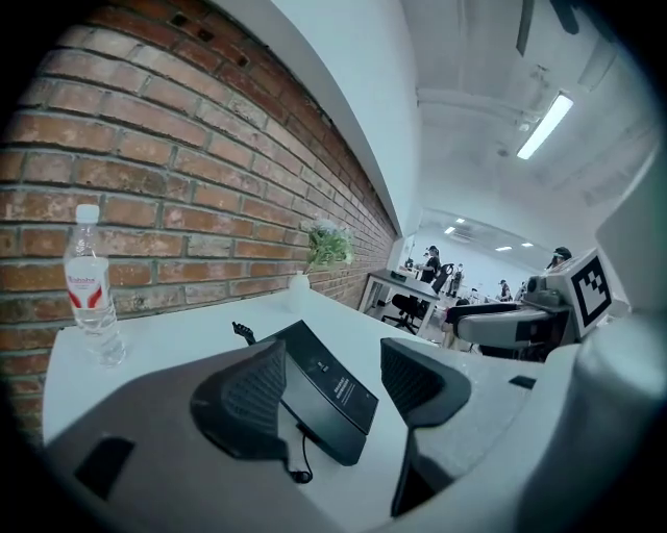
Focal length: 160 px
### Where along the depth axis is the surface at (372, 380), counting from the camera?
11.1 in.

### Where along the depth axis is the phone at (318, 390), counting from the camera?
6.7 in.

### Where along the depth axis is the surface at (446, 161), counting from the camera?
89.1 in.

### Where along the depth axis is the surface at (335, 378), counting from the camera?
8.0 in.

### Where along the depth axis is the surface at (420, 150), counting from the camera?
80.3 in.

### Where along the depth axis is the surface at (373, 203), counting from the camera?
48.4 in.

